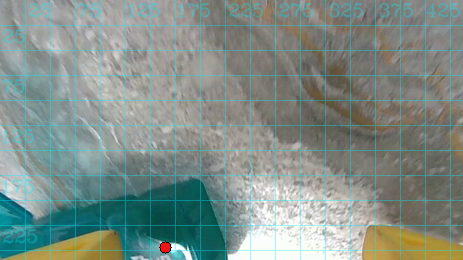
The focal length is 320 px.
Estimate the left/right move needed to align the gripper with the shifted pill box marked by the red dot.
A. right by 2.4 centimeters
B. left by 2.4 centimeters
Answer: B. left by 2.4 centimeters
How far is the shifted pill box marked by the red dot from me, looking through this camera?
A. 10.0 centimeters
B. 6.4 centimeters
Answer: A. 10.0 centimeters
